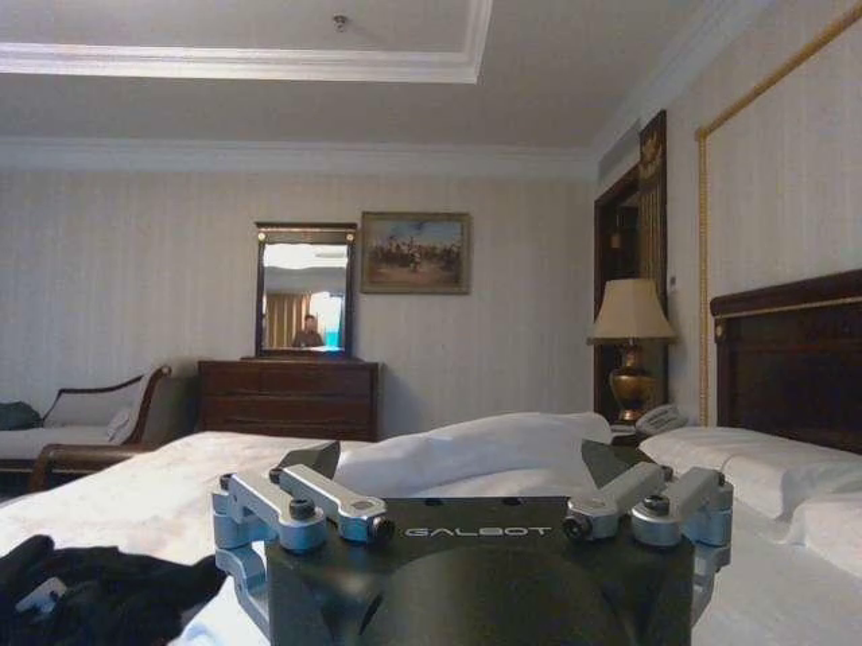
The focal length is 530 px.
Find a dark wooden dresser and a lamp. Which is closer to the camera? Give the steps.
Dark wooden dresser: at (306, 397), depth ≈ 332.3 cm
Lamp: at (629, 316), depth ≈ 247.1 cm
Depths: 247.1 < 332.3
Answer: lamp
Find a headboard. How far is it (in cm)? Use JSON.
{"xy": [788, 339], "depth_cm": 173.5}
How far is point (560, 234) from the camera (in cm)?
389.8
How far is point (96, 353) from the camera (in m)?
3.767
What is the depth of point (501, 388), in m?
3.826
